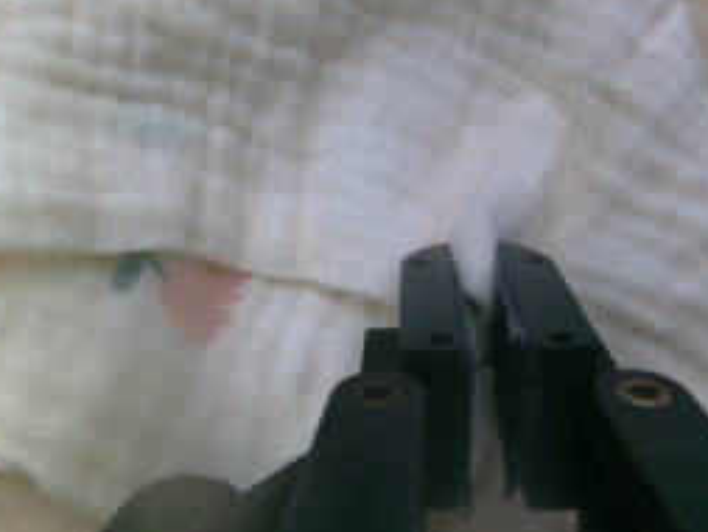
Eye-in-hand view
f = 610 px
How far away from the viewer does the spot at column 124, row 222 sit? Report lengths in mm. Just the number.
96
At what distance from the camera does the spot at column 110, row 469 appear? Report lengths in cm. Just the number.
8.9
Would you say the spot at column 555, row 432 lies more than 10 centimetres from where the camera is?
no
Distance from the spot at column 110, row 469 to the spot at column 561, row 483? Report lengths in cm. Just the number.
6.1
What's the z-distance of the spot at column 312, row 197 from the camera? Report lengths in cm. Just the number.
10.8
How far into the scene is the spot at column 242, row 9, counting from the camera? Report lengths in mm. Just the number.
101
